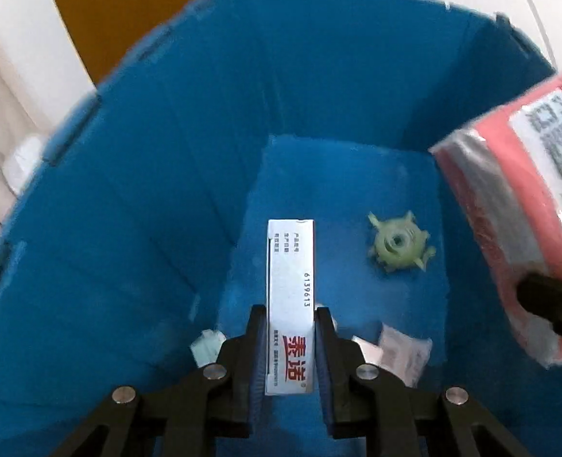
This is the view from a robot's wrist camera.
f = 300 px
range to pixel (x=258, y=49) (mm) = 401
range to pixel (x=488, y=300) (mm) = 264
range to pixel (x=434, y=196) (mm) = 456
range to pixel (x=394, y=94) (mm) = 422
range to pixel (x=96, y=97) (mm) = 168
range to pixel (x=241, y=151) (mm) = 425
